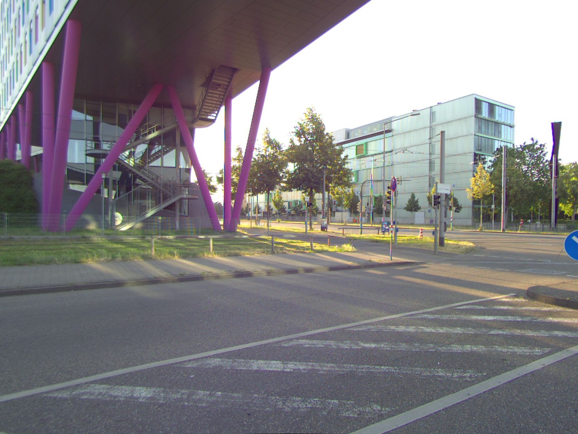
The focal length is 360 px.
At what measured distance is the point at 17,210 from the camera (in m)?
28.3

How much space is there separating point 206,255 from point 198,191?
27.8 meters

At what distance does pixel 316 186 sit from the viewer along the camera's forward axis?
38.3 metres

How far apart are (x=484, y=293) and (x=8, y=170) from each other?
3778 centimetres

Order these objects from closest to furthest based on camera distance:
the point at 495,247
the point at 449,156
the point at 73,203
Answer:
the point at 495,247
the point at 73,203
the point at 449,156

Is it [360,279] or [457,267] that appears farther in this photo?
[457,267]

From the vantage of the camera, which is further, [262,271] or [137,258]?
[137,258]

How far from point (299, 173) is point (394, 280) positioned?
28747 mm

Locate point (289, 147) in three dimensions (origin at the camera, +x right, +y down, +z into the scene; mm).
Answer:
(53, -7701, 41294)

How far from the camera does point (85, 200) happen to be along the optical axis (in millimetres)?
27117

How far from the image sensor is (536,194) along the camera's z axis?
65114mm

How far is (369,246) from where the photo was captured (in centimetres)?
1914

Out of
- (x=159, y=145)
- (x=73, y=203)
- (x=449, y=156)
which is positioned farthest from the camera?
(x=449, y=156)

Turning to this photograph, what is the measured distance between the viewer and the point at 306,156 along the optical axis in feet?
125

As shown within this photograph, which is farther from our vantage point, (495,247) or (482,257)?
(495,247)

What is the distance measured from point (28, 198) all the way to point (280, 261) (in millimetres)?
27852

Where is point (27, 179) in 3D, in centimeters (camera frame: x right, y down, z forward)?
(-2310, -317, 3165)

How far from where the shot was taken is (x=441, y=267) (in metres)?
12.1

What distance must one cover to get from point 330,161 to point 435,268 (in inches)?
1101

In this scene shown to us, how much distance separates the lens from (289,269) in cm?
1094

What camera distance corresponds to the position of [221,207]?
3293cm

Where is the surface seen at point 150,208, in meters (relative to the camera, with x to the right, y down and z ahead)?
(-11.75, -0.70, 30.23)

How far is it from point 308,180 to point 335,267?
2662 centimetres
